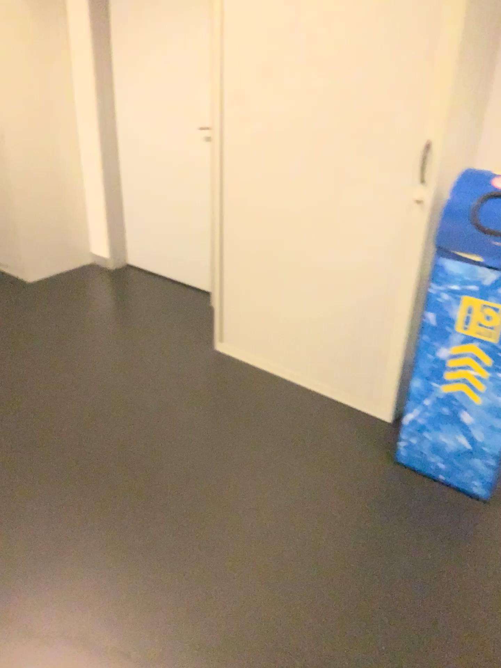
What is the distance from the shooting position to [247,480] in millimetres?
2066

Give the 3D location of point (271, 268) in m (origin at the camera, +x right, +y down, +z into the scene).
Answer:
(0.10, -0.26, 2.54)

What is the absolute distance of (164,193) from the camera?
355 centimetres

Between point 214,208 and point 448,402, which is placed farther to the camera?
point 214,208

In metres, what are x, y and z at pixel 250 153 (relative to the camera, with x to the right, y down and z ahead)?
(0.00, -0.73, 2.38)

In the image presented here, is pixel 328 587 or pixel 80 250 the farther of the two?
pixel 80 250

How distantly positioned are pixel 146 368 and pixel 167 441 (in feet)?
1.92

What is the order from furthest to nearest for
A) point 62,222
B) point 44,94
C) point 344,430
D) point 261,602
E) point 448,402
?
point 62,222 → point 44,94 → point 344,430 → point 448,402 → point 261,602

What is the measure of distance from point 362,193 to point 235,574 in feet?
4.62

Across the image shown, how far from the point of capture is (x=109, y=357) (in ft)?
9.30

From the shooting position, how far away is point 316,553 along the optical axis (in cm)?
178

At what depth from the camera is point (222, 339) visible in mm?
2887

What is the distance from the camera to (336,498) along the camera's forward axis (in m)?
2.00

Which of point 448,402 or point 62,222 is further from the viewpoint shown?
point 62,222

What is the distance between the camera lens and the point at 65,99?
346 centimetres

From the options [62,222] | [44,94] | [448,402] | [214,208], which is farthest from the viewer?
[62,222]

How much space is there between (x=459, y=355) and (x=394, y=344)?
1.43 feet

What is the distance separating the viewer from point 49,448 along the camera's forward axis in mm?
2186

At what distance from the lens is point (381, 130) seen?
2.00 metres

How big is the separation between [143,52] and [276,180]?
1.52 m

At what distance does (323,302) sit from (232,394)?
1.95ft

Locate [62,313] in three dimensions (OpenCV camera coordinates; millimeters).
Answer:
(-1086, -79, 3268)

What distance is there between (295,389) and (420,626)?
1226mm
